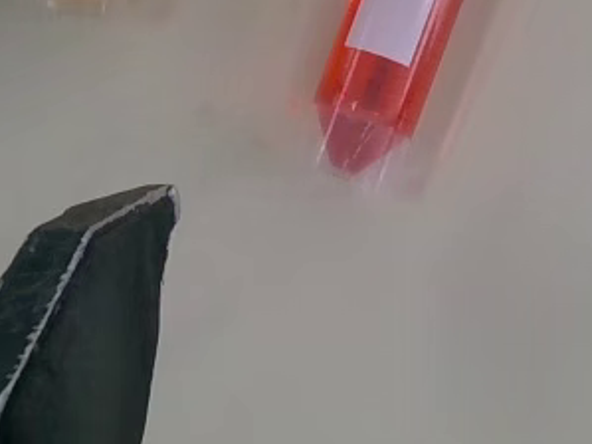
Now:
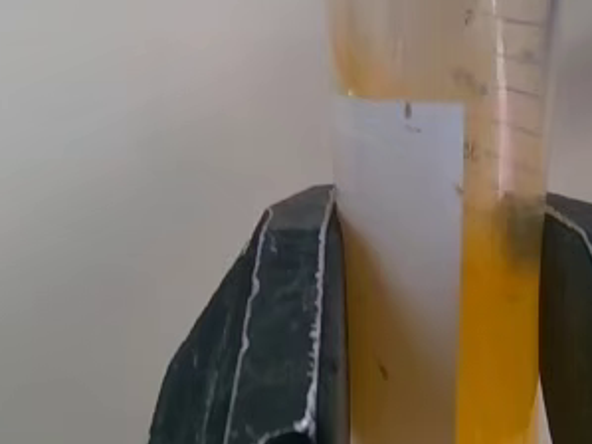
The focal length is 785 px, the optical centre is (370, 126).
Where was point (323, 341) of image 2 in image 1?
on the gripper
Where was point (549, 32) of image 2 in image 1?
moved
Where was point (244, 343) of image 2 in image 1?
on the gripper
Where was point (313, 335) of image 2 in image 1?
on the gripper
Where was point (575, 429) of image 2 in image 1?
on the gripper
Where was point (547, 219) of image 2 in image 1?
on the gripper
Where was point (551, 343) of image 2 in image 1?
on the gripper
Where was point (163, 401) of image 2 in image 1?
on the gripper
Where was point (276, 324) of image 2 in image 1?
on the gripper
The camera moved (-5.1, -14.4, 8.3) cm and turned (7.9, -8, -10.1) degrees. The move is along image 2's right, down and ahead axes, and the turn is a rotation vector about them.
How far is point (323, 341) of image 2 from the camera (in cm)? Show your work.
Same point in image 1: it moves with the camera, so can't triangulate
Depth by eye ≈ 6.5 cm
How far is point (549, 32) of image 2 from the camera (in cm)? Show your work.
Same point in image 1: it moved, so can't triangulate
Depth by eye ≈ 8.2 cm
